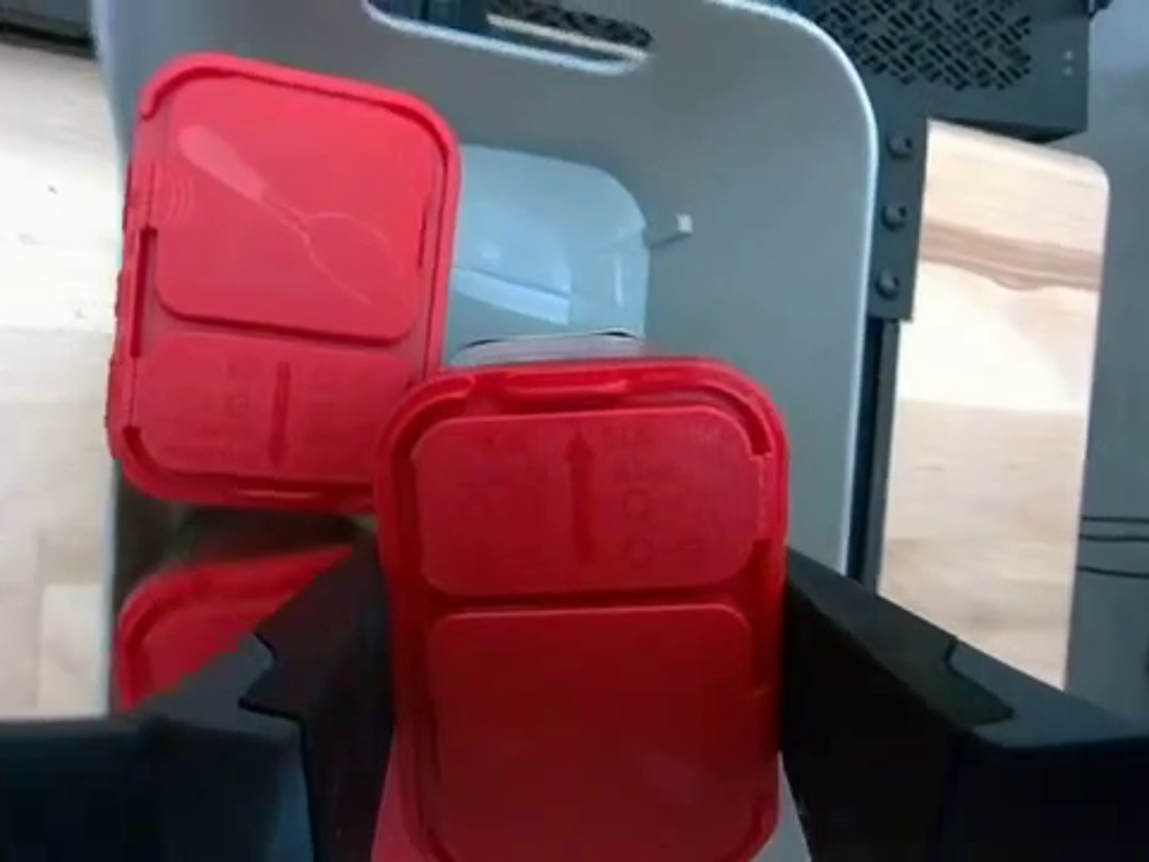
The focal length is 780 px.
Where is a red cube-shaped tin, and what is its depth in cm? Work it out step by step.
Location: (295, 168)
Endpoints: (258, 504), (304, 73)
Size in the image = √((304 − 258)² + (504 − 73)²) = 433 px
Actual size ≈ 6.2 cm
Distance from the camera = focal length × actual size ÷ size in the image = 780 × 6.2 ÷ 433 = 11.2 cm
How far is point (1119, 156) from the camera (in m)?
1.353
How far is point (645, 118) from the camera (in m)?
0.179
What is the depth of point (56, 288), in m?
0.177
